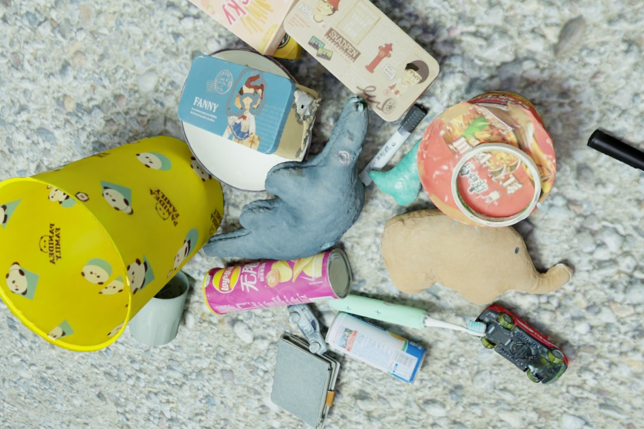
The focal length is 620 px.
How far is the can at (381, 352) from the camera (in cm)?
86.7
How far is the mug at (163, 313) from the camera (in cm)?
100.0
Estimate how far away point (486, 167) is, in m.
0.621
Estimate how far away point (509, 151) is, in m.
0.617
